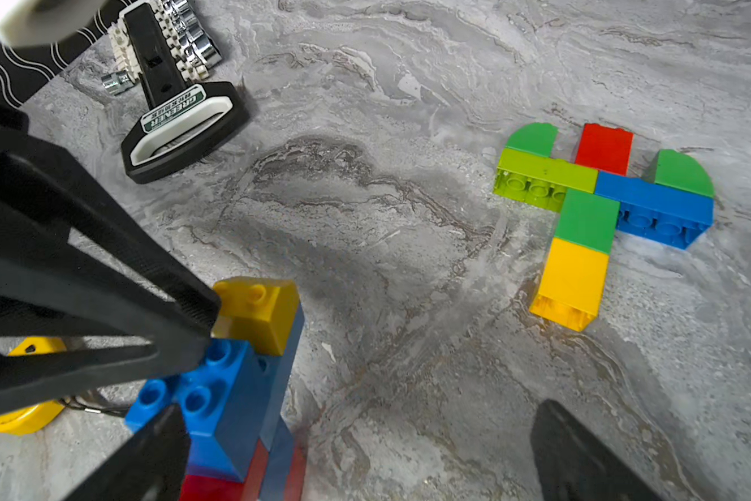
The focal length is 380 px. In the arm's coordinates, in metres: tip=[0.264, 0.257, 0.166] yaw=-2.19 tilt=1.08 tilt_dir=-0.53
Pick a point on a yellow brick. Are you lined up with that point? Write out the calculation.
Yellow brick: pixel (574, 274)
Spot straight below the gripper: (410, 467)
Gap right in the picture ≈ 0.106 m
Gap up in the picture ≈ 0.089 m
Picture right, in the arm's axes = (cos(yaw), sin(yaw)) = (cos(-2.19), sin(-2.19)) = (-0.580, -0.814)
Picture up, in the arm's axes = (-sin(yaw), cos(yaw)) = (0.814, -0.580)
Move = gap right * picture right + gap up * picture up = 0.106 * (-0.580, -0.814) + 0.089 * (0.814, -0.580) = (0.011, -0.138) m
Goal = tip + move = (0.264, 0.257) + (0.011, -0.138) = (0.275, 0.119) m
Distance to move = sqrt(0.011^2 + (-0.138)^2) = 0.138 m
Lined up (within 0.02 m)? 0.138 >= 0.02, so no
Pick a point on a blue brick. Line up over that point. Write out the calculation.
Blue brick: pixel (664, 215)
Spot straight below the gripper: (410, 467)
Gap right in the picture ≈ 0.173 m
Gap up in the picture ≈ 0.127 m
Picture right, in the arm's axes = (cos(yaw), sin(yaw)) = (cos(-2.19), sin(-2.19)) = (-0.580, -0.814)
Picture up, in the arm's axes = (-sin(yaw), cos(yaw)) = (0.814, -0.580)
Move = gap right * picture right + gap up * picture up = 0.173 * (-0.580, -0.814) + 0.127 * (0.814, -0.580) = (0.003, -0.214) m
Goal = tip + move = (0.264, 0.257) + (0.003, -0.214) = (0.267, 0.043) m
Distance to move = sqrt(0.003^2 + (-0.214)^2) = 0.214 m
Lined up before the move (within 0.02 m)? 0.214 >= 0.02, so no
